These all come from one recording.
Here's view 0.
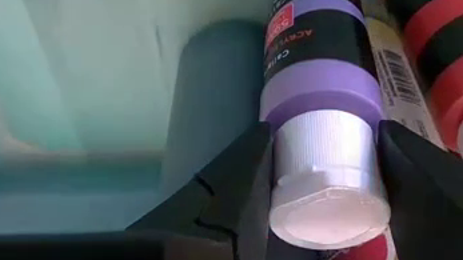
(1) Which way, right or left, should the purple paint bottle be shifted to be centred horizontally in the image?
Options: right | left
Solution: left
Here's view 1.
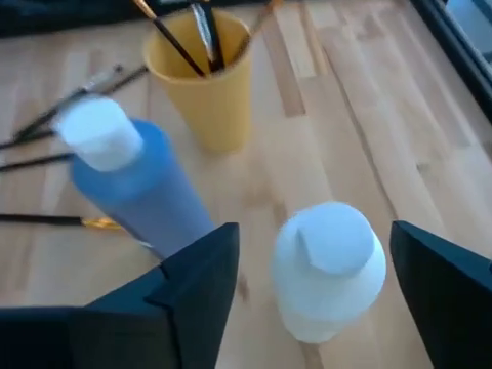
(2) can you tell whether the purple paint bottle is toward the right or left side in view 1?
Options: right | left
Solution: left
